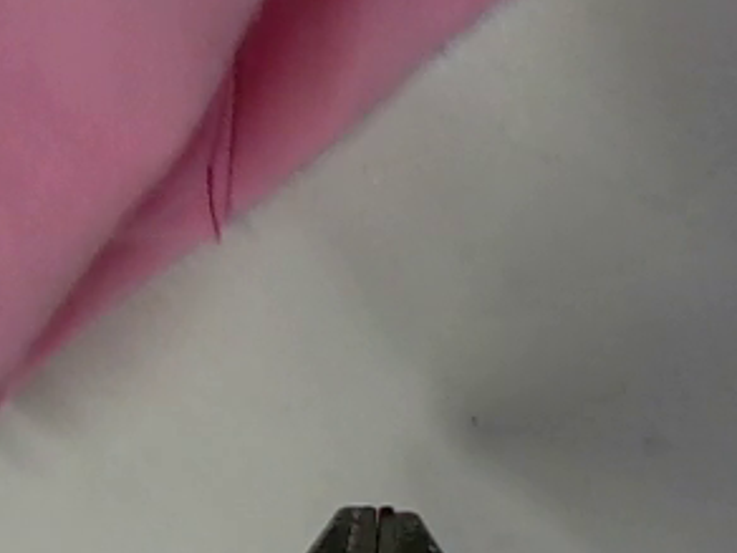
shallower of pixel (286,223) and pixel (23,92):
Pixel (23,92).
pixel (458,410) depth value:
16.2 centimeters.
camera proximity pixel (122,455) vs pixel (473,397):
Pixel (473,397).
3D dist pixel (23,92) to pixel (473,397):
8.2 centimeters.
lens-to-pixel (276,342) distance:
16.3 centimeters.
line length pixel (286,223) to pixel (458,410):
4.2 centimeters.
